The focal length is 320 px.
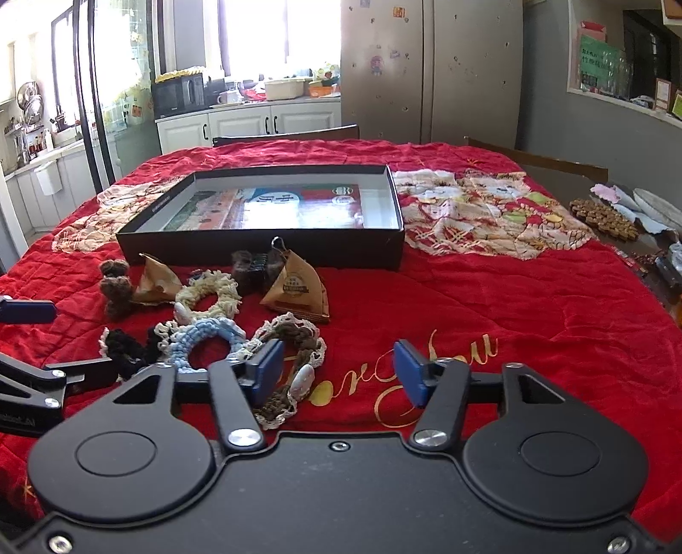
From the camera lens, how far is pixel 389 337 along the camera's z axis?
229 millimetres

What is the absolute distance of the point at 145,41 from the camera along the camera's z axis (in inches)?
62.36

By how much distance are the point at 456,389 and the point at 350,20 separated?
1.591 metres

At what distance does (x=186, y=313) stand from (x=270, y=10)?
2498mm

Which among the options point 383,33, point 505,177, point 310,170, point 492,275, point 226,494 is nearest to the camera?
point 226,494

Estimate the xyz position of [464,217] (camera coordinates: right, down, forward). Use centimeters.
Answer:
(16.3, -6.7, 38.9)

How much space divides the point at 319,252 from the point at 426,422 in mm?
240

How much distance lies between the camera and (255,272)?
10.27 inches

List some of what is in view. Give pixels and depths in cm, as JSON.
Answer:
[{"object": "black shallow box", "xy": [206, 248], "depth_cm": 29.9}, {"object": "brown furry clip", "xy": [114, 284], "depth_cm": 23.2}, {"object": "red quilted cloth", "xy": [512, 307], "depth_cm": 24.6}]

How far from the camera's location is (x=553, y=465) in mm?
40

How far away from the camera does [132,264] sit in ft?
1.045

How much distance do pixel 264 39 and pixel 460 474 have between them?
2.609 m

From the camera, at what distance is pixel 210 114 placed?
1.792 metres

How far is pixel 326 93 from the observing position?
1790 mm

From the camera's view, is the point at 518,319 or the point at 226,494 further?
the point at 518,319

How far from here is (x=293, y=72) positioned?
6.331 feet

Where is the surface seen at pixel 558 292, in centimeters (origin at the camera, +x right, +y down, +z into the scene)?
(21.6, 2.3, 25.9)

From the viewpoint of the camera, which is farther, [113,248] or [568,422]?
[113,248]
